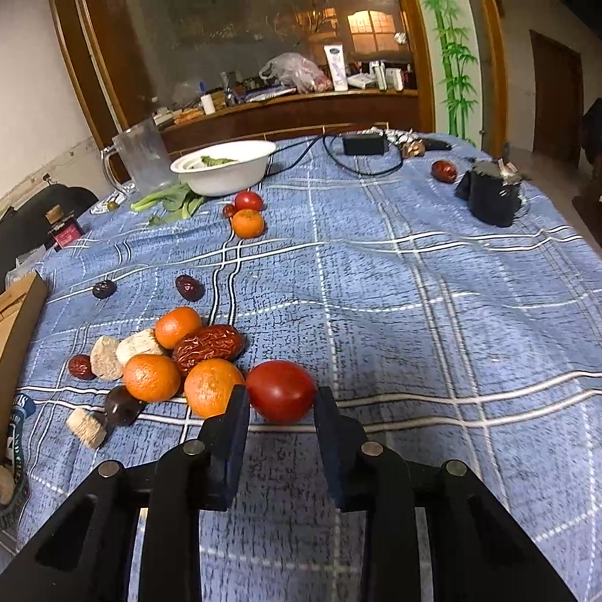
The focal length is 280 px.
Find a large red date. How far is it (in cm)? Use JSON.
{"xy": [209, 341], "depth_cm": 16.8}
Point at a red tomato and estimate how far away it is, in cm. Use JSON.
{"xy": [281, 390], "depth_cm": 12.0}
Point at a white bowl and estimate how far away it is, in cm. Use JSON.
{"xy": [228, 169], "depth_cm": 32.1}
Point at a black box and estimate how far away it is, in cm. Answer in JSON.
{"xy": [492, 197], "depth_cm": 20.0}
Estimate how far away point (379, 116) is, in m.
0.661
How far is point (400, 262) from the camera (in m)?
0.199
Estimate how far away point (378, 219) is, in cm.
25.2
